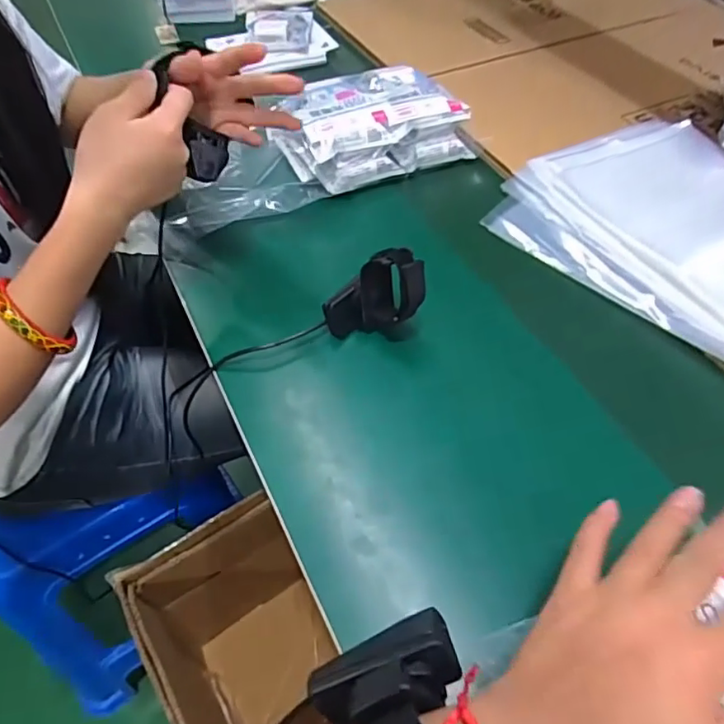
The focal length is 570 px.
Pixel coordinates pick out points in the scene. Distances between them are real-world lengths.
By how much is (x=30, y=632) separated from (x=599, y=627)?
722 millimetres

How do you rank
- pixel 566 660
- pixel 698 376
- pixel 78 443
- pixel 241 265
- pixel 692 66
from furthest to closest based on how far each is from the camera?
pixel 692 66
pixel 78 443
pixel 241 265
pixel 698 376
pixel 566 660

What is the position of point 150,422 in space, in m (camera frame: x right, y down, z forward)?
(-0.244, 0.070, 0.660)

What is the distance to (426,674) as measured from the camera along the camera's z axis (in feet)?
0.859

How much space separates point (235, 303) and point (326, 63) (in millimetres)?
469

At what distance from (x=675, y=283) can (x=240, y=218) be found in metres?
0.415

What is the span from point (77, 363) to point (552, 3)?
0.869 metres

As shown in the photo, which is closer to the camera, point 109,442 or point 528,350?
point 528,350

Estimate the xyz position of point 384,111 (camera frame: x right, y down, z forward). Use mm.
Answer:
(23, -259, 591)

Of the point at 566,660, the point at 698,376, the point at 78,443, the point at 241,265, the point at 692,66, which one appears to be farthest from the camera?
the point at 692,66

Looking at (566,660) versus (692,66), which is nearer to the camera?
(566,660)

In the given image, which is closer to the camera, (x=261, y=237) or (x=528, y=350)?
(x=528, y=350)

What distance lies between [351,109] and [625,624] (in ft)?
1.740

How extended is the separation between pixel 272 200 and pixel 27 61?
24.6 centimetres

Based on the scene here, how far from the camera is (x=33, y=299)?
0.415 meters

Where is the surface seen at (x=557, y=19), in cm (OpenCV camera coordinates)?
(30.1, -52.8, 88.0)

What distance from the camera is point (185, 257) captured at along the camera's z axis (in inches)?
21.74

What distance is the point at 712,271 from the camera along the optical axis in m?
0.499

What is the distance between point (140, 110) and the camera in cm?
41.9

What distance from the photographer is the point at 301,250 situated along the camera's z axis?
58.5 centimetres

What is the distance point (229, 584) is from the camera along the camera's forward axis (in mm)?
873

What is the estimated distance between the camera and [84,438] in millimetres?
621

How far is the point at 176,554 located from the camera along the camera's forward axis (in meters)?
0.713
